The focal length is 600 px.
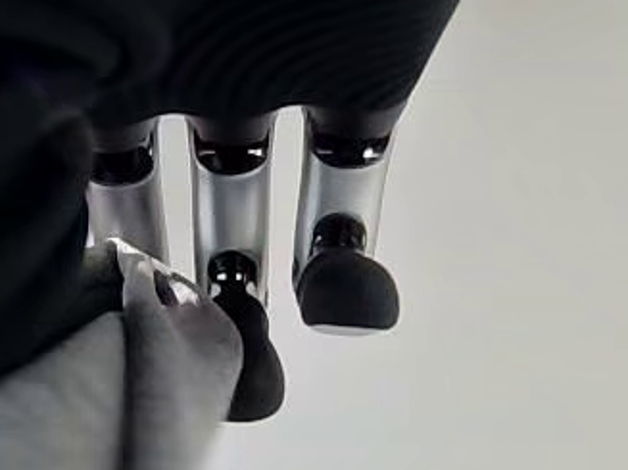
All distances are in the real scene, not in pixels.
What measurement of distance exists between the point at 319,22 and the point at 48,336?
0.053 meters

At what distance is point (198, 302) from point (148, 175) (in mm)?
38

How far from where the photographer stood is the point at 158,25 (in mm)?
62

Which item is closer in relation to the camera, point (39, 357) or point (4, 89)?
point (4, 89)

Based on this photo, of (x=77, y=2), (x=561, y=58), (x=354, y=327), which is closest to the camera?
(x=77, y=2)

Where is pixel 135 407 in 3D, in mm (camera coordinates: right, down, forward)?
(-26, 26, 85)

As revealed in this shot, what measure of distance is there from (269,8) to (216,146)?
0.055 meters

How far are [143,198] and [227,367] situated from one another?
46 mm

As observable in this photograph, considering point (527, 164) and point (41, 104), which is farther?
point (527, 164)

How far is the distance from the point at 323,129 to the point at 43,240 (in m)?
0.065

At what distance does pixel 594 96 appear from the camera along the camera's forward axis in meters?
0.599

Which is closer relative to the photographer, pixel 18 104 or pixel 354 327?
pixel 18 104

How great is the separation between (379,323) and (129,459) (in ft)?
0.210

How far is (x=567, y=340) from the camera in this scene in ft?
1.556

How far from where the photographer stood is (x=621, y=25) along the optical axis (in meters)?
0.634

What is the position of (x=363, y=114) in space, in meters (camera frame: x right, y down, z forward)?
(0.007, -0.019, 0.104)

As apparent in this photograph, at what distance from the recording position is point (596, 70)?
614mm

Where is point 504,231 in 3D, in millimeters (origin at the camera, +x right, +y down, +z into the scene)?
(151, 0, 530)

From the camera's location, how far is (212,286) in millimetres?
136

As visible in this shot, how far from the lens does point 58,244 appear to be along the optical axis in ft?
0.227

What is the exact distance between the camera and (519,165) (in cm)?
56.3

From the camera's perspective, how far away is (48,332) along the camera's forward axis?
0.079 meters

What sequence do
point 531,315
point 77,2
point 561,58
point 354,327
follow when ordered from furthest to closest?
point 561,58, point 531,315, point 354,327, point 77,2
